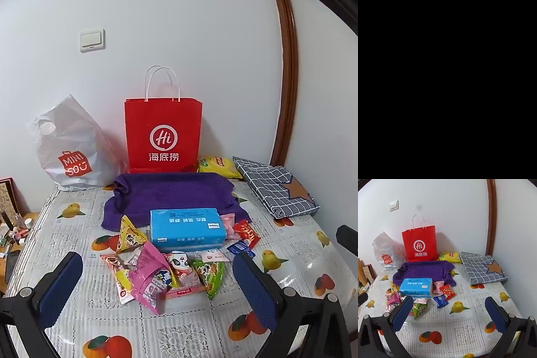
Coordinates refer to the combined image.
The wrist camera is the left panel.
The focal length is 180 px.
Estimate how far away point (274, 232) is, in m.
0.412
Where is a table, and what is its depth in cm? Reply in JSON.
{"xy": [190, 335], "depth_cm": 23.4}
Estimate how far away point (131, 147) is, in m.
0.539
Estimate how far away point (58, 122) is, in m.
0.379
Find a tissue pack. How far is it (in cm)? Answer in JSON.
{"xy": [186, 229], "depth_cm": 35.5}
